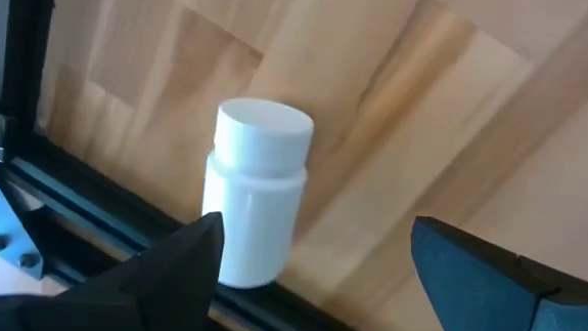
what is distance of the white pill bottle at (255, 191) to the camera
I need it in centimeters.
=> about 12 cm
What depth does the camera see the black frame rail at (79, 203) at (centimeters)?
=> about 17 cm
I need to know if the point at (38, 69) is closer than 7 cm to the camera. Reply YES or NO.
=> NO
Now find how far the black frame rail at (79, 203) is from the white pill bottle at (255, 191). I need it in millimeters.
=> about 107 mm
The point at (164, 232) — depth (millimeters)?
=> about 172 mm
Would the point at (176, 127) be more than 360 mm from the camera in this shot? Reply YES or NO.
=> NO
